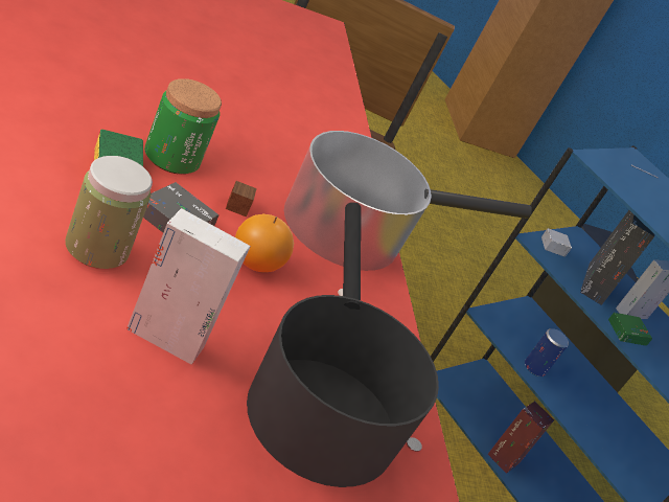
Looking through the camera, the spot at pixel 387,366 is about 1.2 m away.
Looking through the camera, the spot at pixel 407,401 is about 1.1 m away.
Looking through the camera, the pot at pixel 347,377 is about 1.2 m away.
Looking through the camera, the cube at pixel 240,199 is about 1.4 m away.
